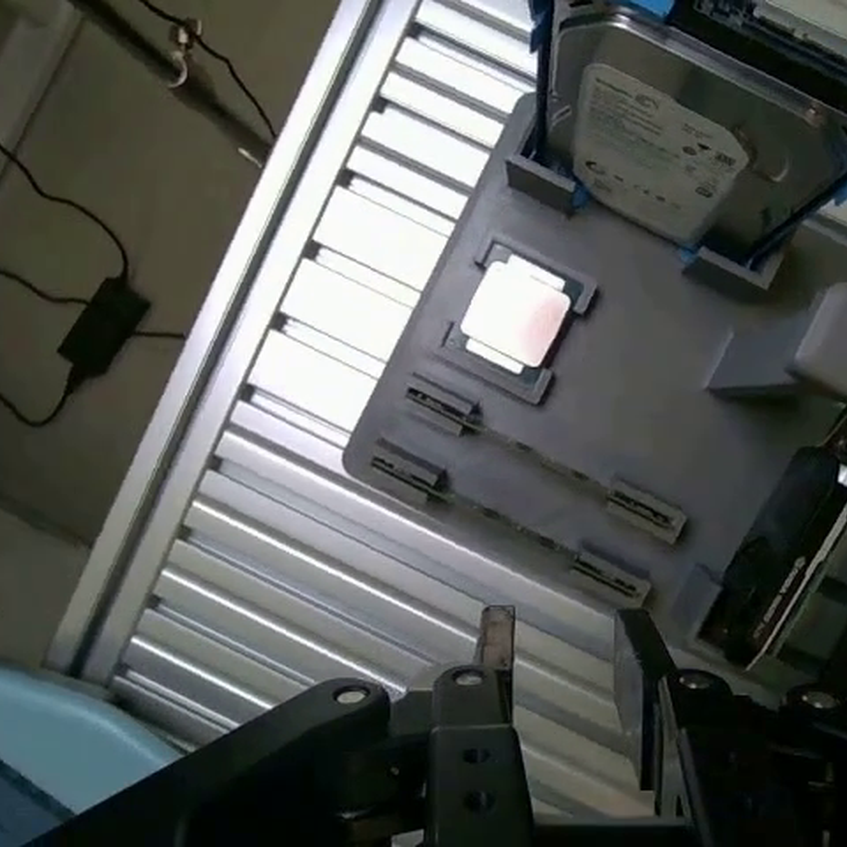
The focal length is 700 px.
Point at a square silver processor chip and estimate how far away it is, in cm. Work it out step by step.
Pixel: (514, 318)
Edge pixels: (493, 360), (539, 269)
Size in pixels = √((539 - 493)² + (360 - 269)²) = 102 px
Physical size ≈ 4.8 cm
Distance = focal length × physical size / size in pixels = 700 × 4.8 / 102 = 32.9 cm
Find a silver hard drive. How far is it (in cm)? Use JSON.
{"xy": [690, 136], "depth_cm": 22.6}
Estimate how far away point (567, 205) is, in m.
0.320
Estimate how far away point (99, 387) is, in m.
1.219
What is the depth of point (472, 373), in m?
0.338
